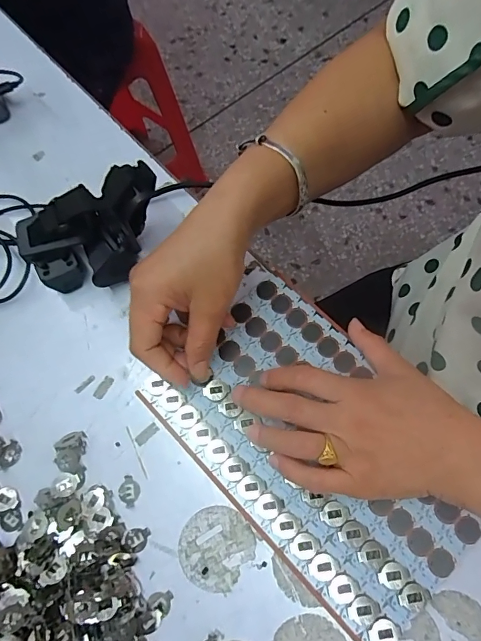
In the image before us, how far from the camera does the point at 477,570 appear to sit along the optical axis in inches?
10.34

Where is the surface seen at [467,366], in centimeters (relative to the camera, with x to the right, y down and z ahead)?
(16.7, 3.6, 29.3)

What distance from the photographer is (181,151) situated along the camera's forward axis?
1228mm

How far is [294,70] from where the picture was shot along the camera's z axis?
156.4 cm

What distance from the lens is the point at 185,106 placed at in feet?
5.049

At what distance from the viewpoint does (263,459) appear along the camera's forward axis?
0.305 metres

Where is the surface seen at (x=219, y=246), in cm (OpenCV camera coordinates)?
(-1.3, -4.7, 28.8)

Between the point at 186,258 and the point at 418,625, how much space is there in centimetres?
28.9

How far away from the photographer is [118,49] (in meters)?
0.942

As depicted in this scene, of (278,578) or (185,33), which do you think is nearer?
(278,578)

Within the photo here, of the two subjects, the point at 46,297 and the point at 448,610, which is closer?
the point at 448,610

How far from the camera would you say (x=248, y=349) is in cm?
34.3

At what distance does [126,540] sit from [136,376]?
122 millimetres

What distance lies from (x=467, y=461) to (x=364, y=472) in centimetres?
6.4

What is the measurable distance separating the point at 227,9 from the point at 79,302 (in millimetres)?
1800

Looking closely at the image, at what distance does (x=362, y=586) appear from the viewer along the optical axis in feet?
0.864

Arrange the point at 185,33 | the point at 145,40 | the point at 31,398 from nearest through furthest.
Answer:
the point at 31,398 < the point at 145,40 < the point at 185,33

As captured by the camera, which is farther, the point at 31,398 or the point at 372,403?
the point at 31,398

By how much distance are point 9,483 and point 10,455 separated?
0.021m

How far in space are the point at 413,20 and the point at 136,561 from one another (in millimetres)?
426

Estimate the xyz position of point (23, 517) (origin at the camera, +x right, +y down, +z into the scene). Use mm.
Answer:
(-158, 148, 304)

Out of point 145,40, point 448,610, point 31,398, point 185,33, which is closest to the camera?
point 448,610

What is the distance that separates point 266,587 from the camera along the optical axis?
0.273m
